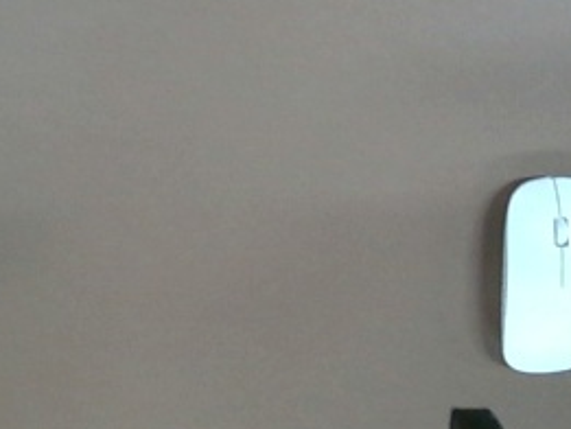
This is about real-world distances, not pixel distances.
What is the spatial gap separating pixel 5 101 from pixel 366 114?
18.9cm

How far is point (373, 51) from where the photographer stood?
0.44m

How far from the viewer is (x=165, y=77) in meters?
0.43

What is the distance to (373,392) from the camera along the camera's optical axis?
496 millimetres

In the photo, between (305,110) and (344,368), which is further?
(344,368)

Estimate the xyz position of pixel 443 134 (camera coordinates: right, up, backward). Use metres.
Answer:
(0.084, 0.044, -0.457)

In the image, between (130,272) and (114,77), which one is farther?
(130,272)

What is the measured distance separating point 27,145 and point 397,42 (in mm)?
201

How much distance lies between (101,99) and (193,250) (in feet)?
0.31

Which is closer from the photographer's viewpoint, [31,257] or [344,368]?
[31,257]

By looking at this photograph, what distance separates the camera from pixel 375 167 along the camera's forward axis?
0.46 m

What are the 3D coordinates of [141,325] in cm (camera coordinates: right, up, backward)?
(-8.0, -6.0, -47.2)

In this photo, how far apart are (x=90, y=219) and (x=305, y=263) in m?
0.12

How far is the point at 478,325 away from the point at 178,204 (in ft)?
0.60

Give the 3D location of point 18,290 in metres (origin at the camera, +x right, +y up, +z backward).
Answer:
(-0.145, -0.040, -0.460)

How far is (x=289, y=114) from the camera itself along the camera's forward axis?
446mm

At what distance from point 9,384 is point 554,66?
13.54 inches

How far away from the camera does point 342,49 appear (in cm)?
43.9

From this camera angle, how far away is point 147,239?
18.05 inches

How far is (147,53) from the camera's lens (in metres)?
0.43

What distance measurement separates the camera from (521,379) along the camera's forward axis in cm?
50.2
